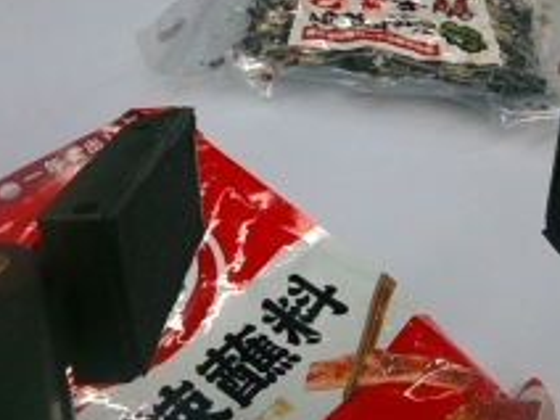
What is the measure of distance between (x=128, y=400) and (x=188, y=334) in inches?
1.12

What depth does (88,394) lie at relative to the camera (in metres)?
0.186

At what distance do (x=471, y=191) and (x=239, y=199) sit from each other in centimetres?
10.6

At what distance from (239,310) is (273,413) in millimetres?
43

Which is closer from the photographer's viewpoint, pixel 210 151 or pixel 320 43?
pixel 210 151

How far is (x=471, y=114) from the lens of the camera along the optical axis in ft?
0.974

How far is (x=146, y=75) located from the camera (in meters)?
0.311

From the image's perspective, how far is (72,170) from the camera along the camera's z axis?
245 mm

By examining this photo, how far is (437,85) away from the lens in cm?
28.6

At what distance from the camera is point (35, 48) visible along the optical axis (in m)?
0.323

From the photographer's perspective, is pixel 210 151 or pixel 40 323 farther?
pixel 210 151

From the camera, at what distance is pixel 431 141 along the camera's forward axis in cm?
28.2

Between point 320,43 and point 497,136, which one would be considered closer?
point 497,136

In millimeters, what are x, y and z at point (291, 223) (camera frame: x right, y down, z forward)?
(5, 5, 236)

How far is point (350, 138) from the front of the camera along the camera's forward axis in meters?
0.281

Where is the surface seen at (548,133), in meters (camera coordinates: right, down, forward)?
(0.142, -0.040, 0.289)

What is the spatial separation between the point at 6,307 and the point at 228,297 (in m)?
0.147
